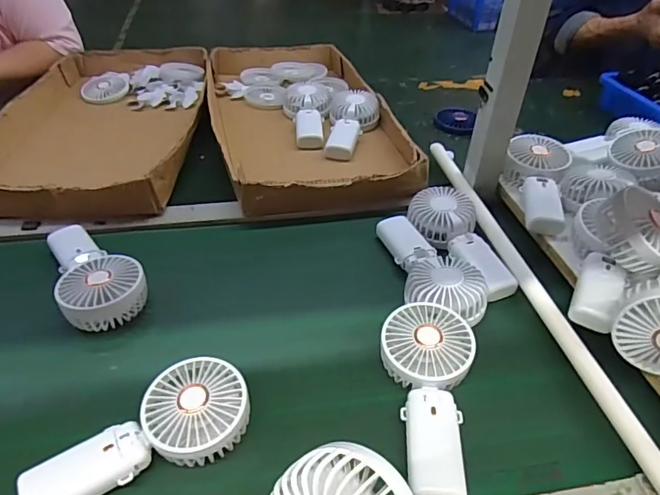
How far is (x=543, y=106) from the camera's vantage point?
37.52 inches

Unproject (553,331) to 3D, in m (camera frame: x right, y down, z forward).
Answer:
(0.234, 0.088, 0.522)

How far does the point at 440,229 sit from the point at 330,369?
0.765 ft

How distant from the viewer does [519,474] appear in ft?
1.408

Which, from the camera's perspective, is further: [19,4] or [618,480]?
[19,4]

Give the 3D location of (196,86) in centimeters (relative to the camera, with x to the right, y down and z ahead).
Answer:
(-25.7, -30.9, 94.2)

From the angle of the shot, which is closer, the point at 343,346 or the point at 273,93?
the point at 343,346

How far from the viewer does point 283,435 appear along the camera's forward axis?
46.2cm

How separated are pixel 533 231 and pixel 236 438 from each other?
43.1 cm

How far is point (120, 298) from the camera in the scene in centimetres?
50.4

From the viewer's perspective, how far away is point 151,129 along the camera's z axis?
828mm

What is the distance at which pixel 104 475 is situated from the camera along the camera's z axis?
0.383 metres

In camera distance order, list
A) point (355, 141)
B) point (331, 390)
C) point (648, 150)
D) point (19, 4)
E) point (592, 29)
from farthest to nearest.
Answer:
point (592, 29) > point (19, 4) > point (355, 141) > point (648, 150) > point (331, 390)

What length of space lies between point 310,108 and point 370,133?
0.115m

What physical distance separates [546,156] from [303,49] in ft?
1.891

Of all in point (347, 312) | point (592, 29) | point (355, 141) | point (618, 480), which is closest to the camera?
point (618, 480)

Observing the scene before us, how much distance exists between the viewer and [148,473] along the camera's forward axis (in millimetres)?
402

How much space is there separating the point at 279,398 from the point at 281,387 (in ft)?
0.043

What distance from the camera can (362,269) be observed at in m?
0.607

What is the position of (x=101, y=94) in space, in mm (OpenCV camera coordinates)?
(-434, -292, 928)

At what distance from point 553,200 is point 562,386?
0.253 m

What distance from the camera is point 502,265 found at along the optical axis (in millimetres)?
588

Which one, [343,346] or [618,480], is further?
[343,346]
